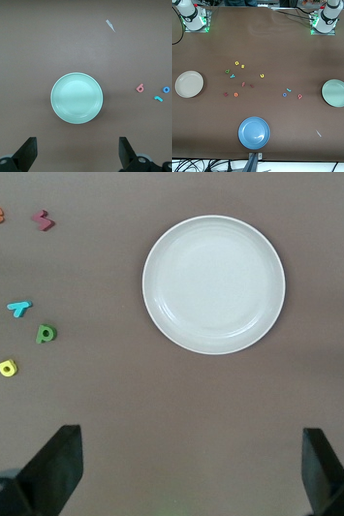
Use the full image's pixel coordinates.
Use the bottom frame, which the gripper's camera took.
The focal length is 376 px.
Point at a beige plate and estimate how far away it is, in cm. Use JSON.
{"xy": [213, 285], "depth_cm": 54.1}
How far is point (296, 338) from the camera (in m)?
0.555
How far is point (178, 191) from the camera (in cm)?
51.5
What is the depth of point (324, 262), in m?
0.525
